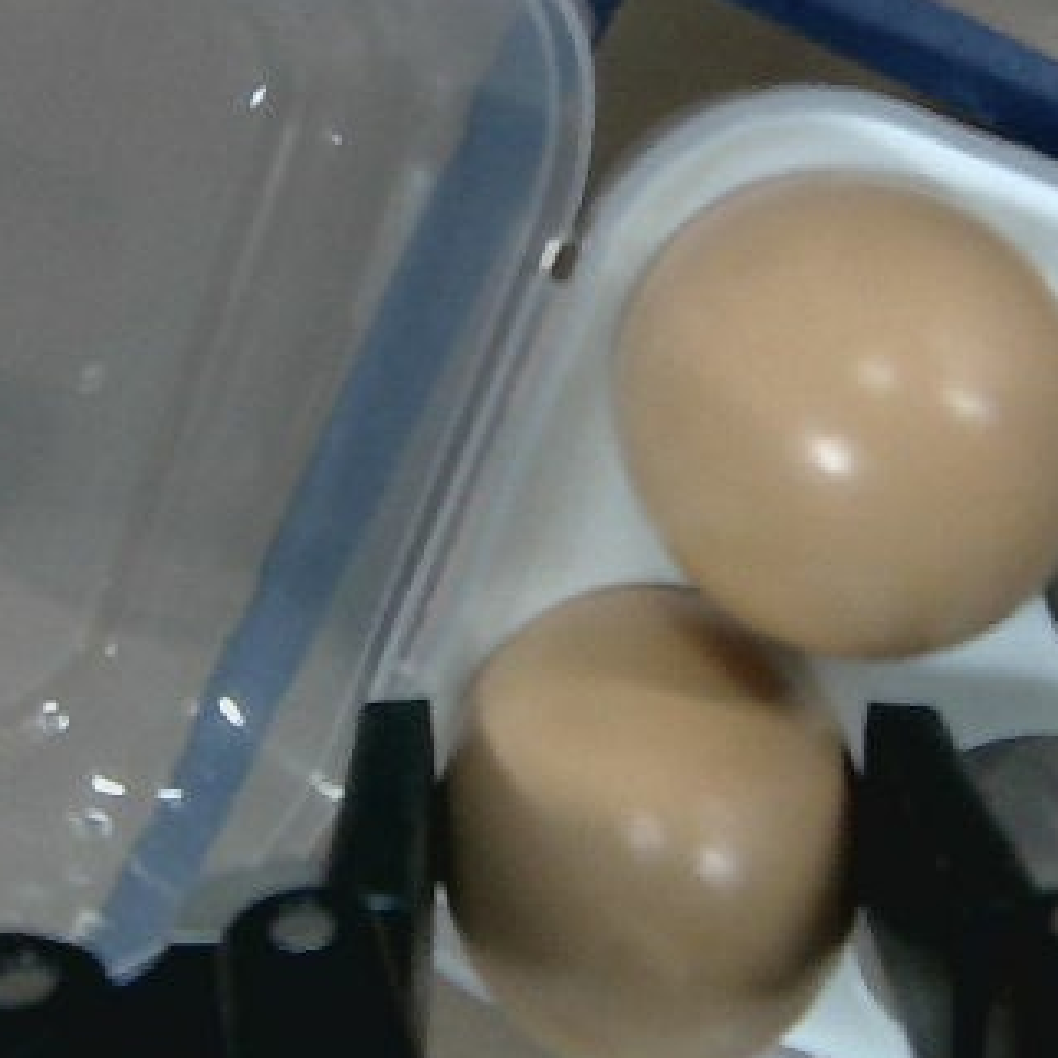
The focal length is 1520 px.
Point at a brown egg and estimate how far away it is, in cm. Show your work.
Location: (645, 780)
Edge pixels: (451, 834), (846, 834)
Apparent size = 846 - 451 = 395 px
Real size ~ 3.6 cm
Depth = focal length * real size / apparent size = 1520 * 3.6 / 395 = 13.9 cm
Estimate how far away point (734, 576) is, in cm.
13.4
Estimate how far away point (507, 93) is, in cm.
17.5
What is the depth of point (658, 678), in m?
0.14
